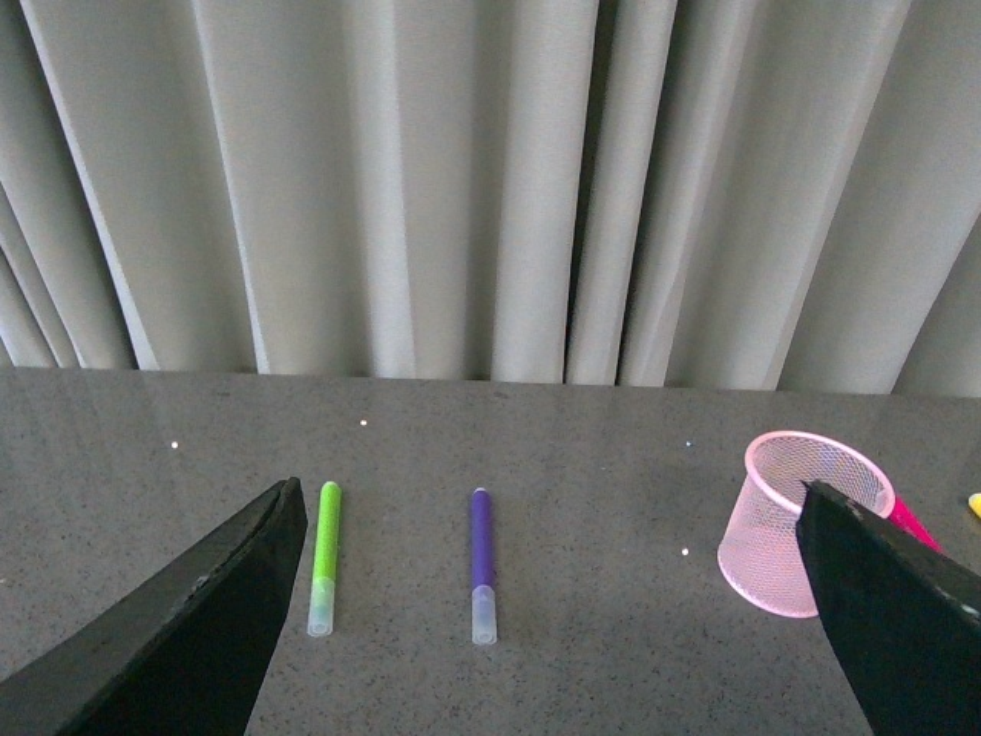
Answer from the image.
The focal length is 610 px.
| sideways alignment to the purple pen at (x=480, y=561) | left 0.6 inches |
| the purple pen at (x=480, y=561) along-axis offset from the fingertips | 9.4 inches |
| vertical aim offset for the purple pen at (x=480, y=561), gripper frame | down 10.5 inches |
